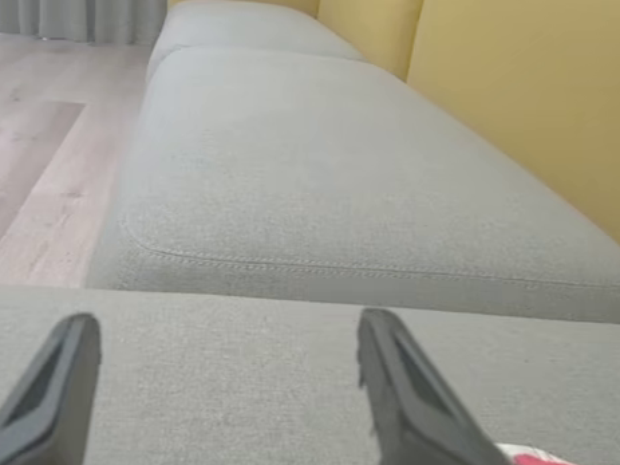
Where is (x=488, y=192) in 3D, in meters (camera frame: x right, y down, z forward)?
(0.195, -0.043, 0.764)

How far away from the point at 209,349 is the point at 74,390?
0.960 feet

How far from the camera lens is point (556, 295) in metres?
0.645

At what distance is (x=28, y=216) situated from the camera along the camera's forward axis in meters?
1.368

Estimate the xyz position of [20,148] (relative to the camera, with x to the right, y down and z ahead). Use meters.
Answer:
(-0.808, -0.239, 1.762)

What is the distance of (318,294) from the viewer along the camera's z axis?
0.597 meters

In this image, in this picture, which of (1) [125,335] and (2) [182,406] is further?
(1) [125,335]

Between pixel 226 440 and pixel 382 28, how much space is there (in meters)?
1.639

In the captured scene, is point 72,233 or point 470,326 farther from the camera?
point 72,233

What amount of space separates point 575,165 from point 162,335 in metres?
0.706

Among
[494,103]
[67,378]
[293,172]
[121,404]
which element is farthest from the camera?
[494,103]

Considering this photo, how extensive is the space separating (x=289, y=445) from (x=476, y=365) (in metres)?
0.144

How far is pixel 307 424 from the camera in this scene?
316mm

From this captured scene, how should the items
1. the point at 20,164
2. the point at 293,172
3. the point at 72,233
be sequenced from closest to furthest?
the point at 293,172 < the point at 72,233 < the point at 20,164

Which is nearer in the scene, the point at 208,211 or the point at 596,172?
the point at 208,211

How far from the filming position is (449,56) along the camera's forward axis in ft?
4.546

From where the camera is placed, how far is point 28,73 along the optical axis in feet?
8.586

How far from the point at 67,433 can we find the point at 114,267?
54.0 centimetres

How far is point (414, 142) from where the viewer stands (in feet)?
2.904

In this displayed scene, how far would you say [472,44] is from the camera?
129.3 centimetres

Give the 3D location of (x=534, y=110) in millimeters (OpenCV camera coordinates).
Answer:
(332, -180, 1040)

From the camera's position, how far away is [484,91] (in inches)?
48.06

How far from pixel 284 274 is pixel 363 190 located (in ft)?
0.524
